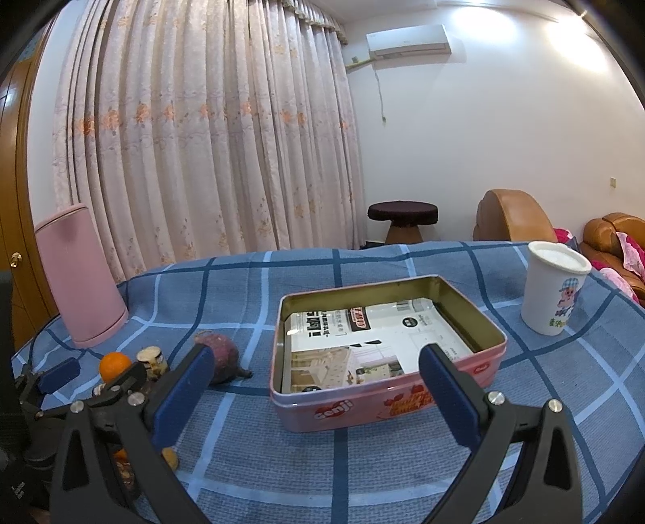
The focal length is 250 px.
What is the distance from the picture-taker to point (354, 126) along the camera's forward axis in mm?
2105

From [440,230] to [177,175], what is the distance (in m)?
2.308

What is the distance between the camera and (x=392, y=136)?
2085 millimetres

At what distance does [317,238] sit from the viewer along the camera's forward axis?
6.395 ft

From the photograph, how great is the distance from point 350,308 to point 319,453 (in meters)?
0.184

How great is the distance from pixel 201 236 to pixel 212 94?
0.798 metres

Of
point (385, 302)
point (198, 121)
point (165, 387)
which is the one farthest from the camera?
point (198, 121)

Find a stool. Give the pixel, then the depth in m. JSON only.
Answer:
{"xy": [402, 219], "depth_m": 1.897}

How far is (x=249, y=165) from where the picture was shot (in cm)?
124.2

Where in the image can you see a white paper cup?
(552, 287)

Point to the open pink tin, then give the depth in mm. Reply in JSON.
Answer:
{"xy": [386, 355], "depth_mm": 236}

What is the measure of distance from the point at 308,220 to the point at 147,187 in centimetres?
117.4

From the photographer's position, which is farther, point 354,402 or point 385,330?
point 385,330

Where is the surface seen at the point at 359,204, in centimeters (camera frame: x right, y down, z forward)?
(44.3, -72.1, 239.3)

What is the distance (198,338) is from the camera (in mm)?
222

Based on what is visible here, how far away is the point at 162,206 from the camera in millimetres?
907

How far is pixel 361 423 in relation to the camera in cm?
16.8

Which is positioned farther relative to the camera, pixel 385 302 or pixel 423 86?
pixel 423 86

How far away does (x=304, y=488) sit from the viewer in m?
0.121

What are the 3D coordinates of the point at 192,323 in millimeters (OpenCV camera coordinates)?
(-182, 70, 331)
